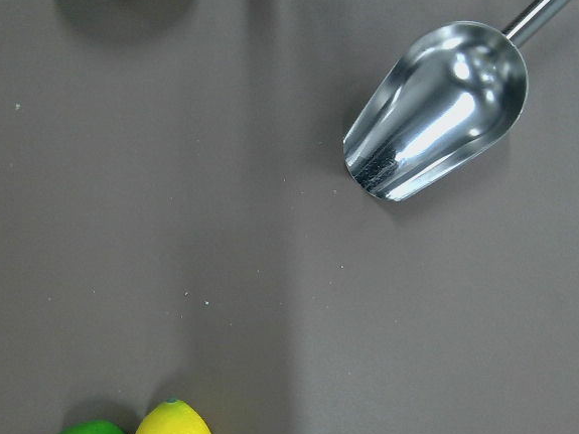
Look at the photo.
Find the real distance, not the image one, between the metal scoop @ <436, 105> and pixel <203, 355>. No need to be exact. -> Roughly 0.28 m.
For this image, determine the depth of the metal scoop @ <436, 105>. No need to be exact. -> I'd estimate 0.37 m.
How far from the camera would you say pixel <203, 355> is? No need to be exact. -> I'd estimate 0.40 m.
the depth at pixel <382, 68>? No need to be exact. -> About 0.39 m from the camera.
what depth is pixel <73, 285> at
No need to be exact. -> I'd say 0.41 m.
